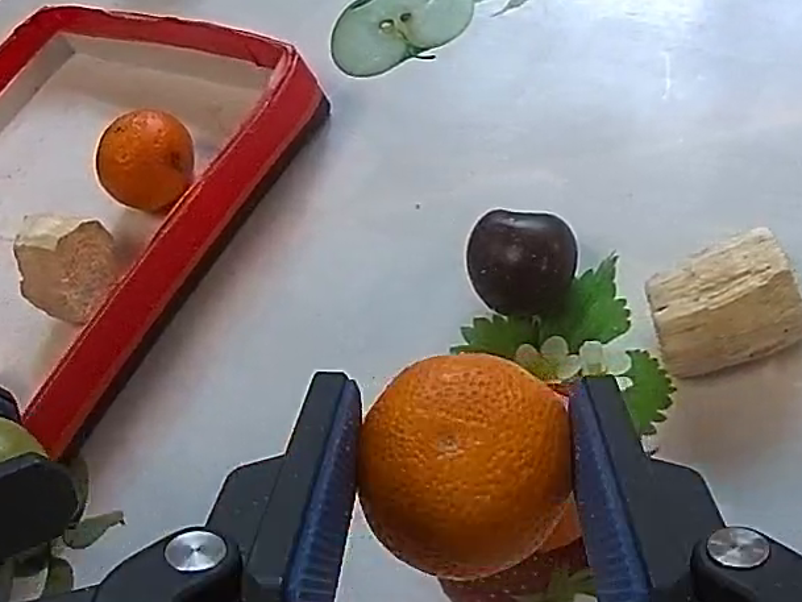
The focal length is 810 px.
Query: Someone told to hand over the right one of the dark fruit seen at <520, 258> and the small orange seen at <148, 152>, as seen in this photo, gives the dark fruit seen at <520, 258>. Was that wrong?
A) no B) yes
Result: A
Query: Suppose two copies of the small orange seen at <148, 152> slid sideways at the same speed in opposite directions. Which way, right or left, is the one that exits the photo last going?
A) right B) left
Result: A
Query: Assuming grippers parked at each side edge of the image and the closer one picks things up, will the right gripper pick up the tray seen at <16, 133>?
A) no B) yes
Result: A
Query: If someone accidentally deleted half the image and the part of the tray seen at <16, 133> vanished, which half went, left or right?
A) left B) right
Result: A
